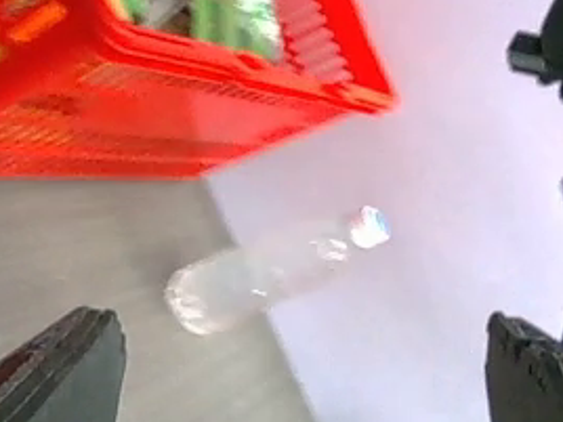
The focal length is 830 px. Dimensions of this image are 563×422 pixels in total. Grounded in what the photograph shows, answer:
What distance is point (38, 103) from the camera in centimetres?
51.2

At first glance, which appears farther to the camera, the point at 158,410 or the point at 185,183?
the point at 185,183

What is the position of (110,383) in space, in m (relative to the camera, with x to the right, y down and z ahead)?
(-0.028, 0.028, 0.135)

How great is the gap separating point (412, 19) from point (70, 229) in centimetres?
41.3

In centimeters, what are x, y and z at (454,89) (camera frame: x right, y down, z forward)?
(18.0, -12.6, 85.1)

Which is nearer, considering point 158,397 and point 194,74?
point 194,74

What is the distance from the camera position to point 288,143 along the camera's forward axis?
0.937m

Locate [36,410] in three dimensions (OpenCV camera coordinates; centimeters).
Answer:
(-3.0, 2.4, 10.1)

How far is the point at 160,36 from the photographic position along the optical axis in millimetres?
468

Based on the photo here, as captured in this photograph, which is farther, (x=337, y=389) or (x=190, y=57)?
(x=337, y=389)

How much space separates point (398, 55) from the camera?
0.872 metres

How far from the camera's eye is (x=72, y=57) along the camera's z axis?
17.92 inches

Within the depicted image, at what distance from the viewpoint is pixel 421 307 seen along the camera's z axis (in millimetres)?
897

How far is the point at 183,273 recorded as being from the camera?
790mm

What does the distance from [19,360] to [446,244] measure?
0.789 meters

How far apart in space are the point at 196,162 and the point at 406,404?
36.1cm

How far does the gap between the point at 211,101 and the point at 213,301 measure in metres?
0.220

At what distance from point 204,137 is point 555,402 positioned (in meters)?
0.637

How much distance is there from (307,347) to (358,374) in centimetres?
6.6

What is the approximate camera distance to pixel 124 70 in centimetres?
49.0

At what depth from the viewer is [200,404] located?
74.8 centimetres

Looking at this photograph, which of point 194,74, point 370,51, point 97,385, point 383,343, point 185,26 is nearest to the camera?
point 97,385

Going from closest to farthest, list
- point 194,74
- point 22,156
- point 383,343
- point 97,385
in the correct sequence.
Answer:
1. point 97,385
2. point 194,74
3. point 22,156
4. point 383,343
